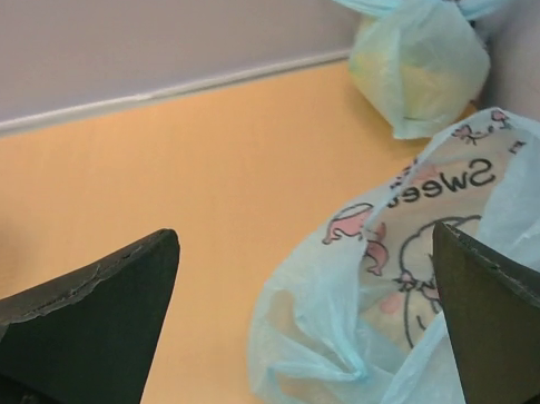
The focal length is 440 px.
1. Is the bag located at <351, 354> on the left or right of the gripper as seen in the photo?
right
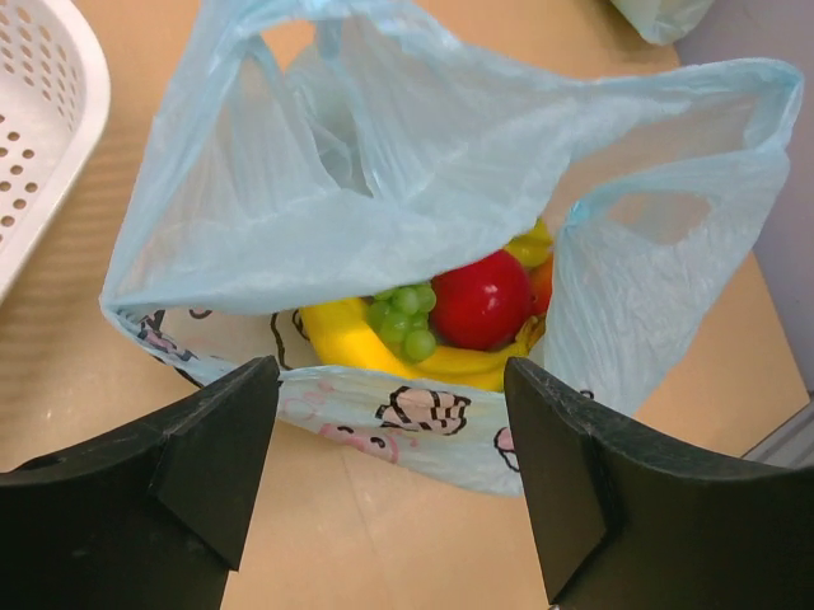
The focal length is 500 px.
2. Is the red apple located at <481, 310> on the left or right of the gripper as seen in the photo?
right
